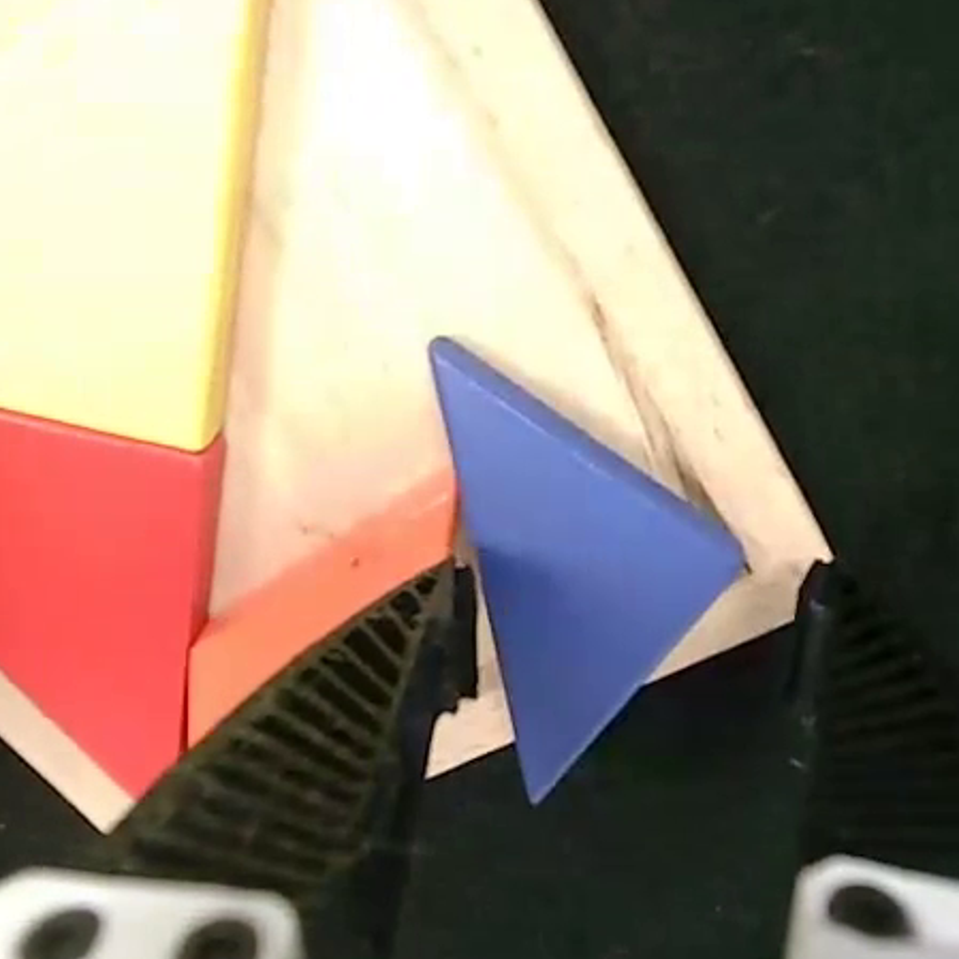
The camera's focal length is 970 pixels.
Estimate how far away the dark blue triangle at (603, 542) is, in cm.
13.3
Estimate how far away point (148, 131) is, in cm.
11.2
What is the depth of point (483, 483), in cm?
12.9
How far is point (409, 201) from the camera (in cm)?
11.8
